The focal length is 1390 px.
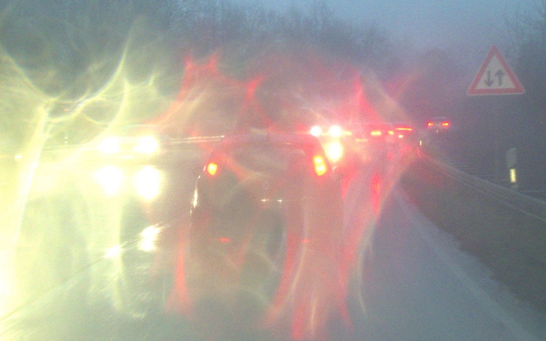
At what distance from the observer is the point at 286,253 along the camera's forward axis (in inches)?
540

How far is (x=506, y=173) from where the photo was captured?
59.2 feet

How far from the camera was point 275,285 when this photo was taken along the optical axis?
13.8 m

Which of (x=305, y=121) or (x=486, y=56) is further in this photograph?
(x=486, y=56)

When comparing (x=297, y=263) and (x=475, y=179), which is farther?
(x=475, y=179)

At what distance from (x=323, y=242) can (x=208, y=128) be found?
5.31ft

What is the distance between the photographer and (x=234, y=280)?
45.0ft

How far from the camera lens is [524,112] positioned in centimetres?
1999

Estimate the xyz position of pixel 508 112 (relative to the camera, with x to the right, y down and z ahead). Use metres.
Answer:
(3.40, -0.84, 20.08)

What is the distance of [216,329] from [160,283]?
2.42ft

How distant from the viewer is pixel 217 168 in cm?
1406

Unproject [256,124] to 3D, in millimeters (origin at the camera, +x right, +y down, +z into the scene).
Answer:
(-166, -462, 13967)

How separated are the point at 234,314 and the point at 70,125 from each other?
39.1m

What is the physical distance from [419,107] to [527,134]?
247 centimetres

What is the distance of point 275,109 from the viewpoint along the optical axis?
13706 mm

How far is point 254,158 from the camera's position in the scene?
13843mm

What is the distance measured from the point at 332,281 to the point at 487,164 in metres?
7.01

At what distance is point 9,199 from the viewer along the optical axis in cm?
2624

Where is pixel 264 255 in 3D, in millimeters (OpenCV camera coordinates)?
(-87, 841, 13757)

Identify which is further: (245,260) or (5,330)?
(245,260)

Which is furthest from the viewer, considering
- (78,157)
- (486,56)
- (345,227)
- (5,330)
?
(78,157)

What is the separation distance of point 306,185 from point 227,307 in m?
1.43

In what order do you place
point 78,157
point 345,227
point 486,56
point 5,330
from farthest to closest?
point 78,157 > point 486,56 > point 345,227 > point 5,330
